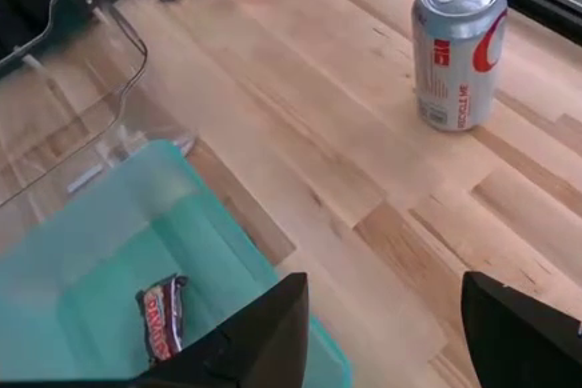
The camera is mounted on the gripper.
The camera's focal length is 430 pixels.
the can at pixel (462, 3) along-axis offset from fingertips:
8.6 in
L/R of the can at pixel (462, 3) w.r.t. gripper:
right
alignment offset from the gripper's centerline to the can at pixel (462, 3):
right: 2.4 in; up: 3.4 in
